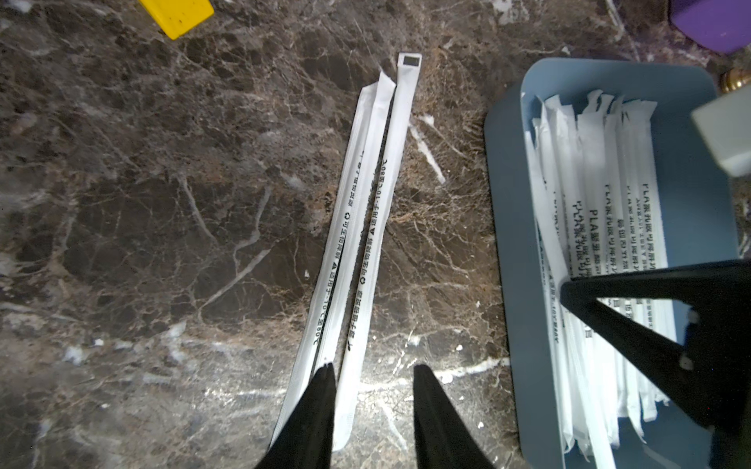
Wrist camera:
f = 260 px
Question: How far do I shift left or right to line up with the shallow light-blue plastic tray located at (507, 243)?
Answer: Roughly 9.3 centimetres to the right for the shallow light-blue plastic tray located at (507, 243).

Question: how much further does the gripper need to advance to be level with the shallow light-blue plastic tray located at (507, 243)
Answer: The shallow light-blue plastic tray located at (507, 243): 9.0 centimetres.

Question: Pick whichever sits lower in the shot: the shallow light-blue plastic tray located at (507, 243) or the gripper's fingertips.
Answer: The gripper's fingertips are lower in the shot.

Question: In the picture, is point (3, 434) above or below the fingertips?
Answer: Point (3, 434) appears below the fingertips in the picture.

